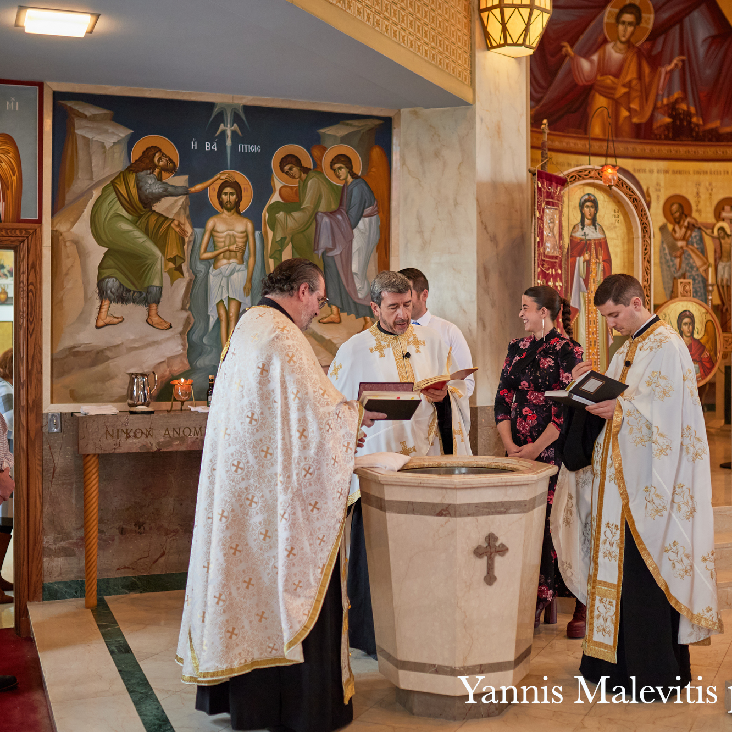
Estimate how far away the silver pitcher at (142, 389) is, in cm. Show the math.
Opposite edges: (140, 372), (140, 406)
True size ≈ 21.1 cm
Size in pixels = 406 − 372 = 34 px
Focal length ≈ 930 px
Distance from the camera = focal length × true size ÷ size in pixels = 930 × 21.1 ÷ 34 = 577.1 cm
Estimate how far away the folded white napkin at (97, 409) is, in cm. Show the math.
Opposite edges: (80, 411), (118, 409)
True size ≈ 23.1 cm
Size in pixels = √((118 − 80)² + (411 − 409)²) = 38 px
Distance from the camera = focal length × true size ÷ size in pixels = 930 × 23.1 ÷ 38 = 565.3 cm
